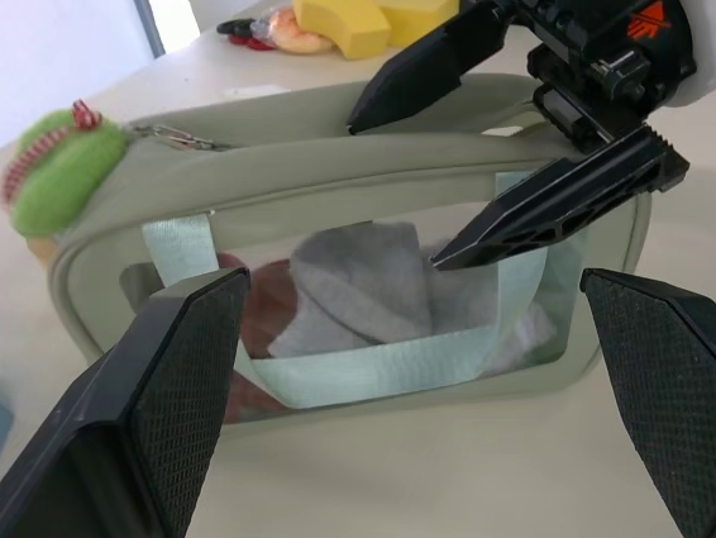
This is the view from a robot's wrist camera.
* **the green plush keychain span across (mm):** 57
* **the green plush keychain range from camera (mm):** 193
